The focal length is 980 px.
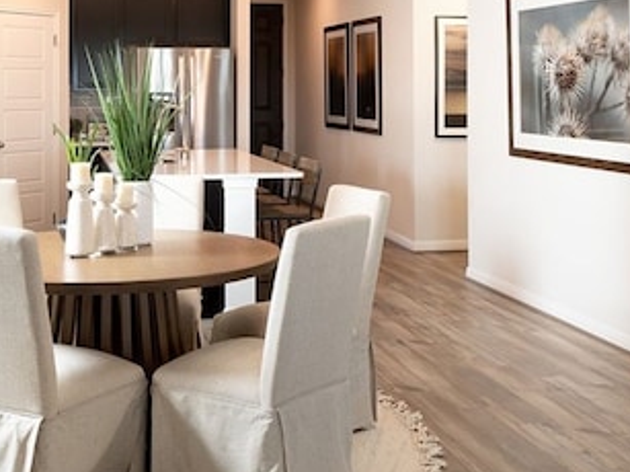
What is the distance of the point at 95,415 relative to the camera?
3001 millimetres

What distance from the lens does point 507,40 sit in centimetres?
613

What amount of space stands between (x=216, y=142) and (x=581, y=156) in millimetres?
3915

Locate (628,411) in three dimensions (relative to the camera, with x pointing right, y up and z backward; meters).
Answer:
(1.28, -0.71, -4.18)

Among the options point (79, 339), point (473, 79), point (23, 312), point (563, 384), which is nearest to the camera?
point (23, 312)

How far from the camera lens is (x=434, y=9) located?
7825 millimetres

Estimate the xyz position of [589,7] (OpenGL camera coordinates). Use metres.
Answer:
(1.47, 1.23, -5.25)

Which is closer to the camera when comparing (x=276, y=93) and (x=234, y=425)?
(x=234, y=425)

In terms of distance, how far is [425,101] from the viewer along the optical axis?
795cm

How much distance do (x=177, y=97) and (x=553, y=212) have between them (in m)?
3.86

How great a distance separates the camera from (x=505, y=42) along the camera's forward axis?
6182 millimetres

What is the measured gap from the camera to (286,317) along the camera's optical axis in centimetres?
287

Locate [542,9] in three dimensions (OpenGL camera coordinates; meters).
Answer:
(1.32, 1.32, -5.69)

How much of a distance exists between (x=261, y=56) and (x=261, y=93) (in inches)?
17.6

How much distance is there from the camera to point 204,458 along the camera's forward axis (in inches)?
120

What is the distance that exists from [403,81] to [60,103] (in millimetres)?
2904

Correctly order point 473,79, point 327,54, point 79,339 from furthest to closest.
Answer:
point 327,54 > point 473,79 > point 79,339

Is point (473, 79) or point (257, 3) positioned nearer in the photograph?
point (473, 79)

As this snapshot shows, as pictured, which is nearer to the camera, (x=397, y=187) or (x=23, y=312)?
(x=23, y=312)

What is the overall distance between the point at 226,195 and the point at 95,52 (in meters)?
3.70

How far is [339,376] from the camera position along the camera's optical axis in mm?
3176

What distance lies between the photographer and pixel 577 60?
5.41 meters

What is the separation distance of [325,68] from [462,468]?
7.12 metres
